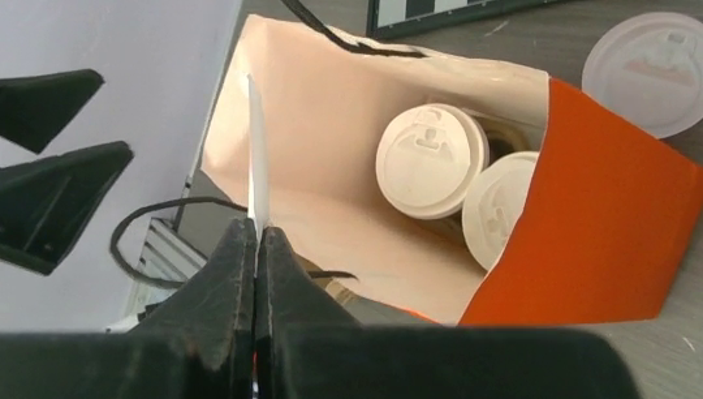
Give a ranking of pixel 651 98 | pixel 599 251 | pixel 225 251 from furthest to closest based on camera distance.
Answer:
pixel 651 98 → pixel 599 251 → pixel 225 251

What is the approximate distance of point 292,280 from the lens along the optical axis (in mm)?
100

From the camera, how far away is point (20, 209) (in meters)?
0.278

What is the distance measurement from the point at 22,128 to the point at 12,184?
109mm

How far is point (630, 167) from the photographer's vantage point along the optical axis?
1.013 feet

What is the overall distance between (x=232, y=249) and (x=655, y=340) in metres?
0.411

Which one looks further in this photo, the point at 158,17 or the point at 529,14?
the point at 158,17

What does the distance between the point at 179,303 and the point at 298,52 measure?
322mm

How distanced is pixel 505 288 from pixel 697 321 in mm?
238

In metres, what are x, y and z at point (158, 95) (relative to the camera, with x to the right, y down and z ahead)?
(-0.307, -0.164, 0.852)

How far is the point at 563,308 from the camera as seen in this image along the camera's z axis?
1.029 feet

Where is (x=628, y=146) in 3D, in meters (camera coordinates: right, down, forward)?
(0.134, -0.027, 0.296)

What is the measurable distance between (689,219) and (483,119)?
152 millimetres

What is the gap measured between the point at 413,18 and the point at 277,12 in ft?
0.829

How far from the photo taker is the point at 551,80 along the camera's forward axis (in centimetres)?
22.4

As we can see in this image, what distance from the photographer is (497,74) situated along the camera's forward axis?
25.5 centimetres

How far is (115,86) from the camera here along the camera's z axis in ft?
2.618

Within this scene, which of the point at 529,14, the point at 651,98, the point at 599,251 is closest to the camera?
the point at 599,251

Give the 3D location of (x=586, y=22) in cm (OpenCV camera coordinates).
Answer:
(19.2, -14.7, 48.9)

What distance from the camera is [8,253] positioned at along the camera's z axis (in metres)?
0.283

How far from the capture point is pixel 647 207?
0.346 metres

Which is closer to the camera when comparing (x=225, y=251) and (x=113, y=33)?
(x=225, y=251)

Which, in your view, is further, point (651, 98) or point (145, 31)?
point (145, 31)
